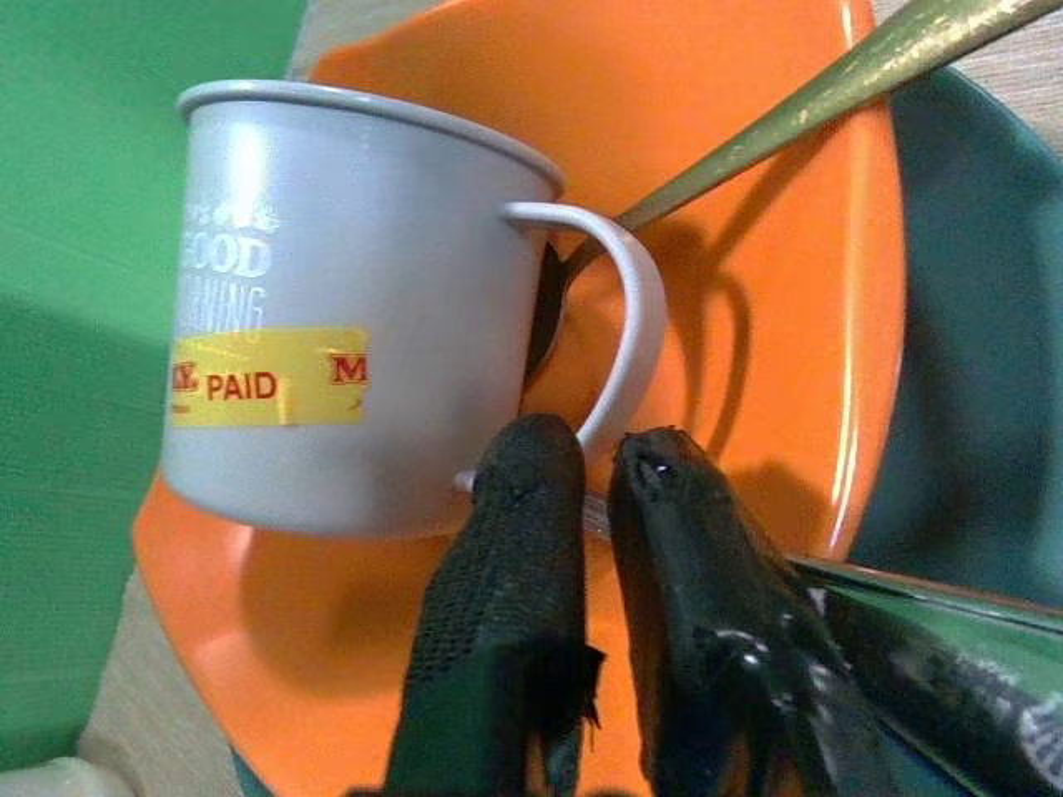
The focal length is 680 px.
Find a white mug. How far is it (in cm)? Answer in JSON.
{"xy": [362, 236], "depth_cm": 11.3}
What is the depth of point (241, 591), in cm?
17.8
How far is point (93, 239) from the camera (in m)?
0.281
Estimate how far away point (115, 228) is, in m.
0.287
